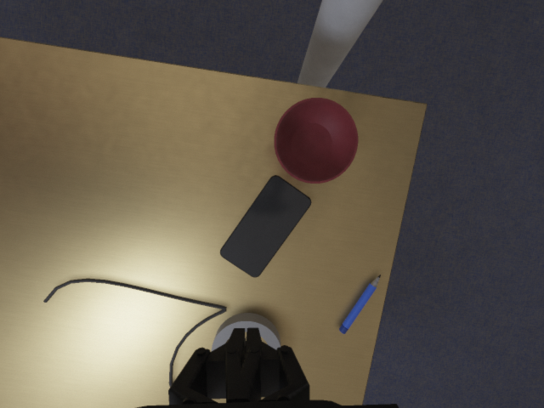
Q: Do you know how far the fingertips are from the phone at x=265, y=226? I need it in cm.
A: Looks like 26.1 centimeters.
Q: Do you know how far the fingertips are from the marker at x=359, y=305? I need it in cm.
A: Looks like 32.4 centimeters.
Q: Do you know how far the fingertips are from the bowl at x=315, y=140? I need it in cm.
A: Looks like 31.3 centimeters.
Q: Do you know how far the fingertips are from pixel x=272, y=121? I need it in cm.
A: Looks like 32.0 centimeters.
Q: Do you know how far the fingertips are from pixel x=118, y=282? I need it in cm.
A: Looks like 36.3 centimeters.
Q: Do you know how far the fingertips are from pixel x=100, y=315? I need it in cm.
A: Looks like 40.6 centimeters.
